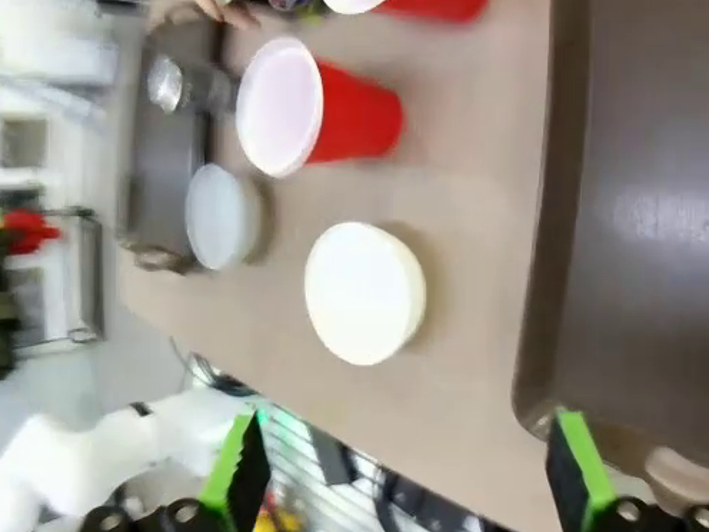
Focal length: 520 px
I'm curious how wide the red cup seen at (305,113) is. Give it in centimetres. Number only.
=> 8.6
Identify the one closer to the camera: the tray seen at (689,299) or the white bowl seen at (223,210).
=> tray
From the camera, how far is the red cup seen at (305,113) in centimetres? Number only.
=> 34.0
